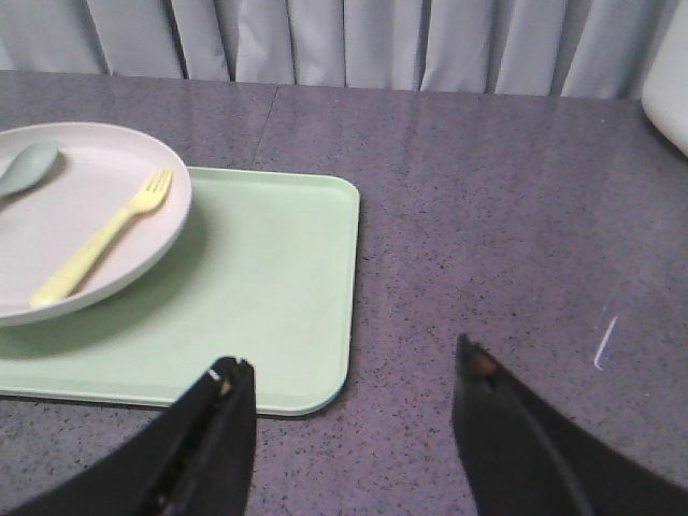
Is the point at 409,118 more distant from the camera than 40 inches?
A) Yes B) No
B
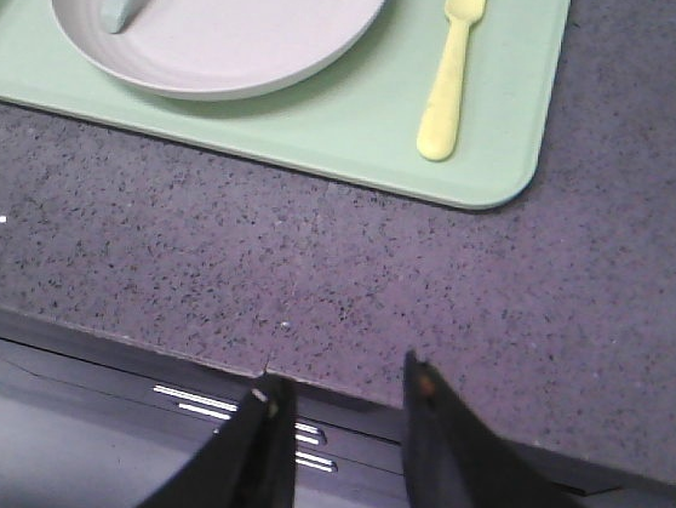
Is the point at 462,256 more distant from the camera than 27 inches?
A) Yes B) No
B
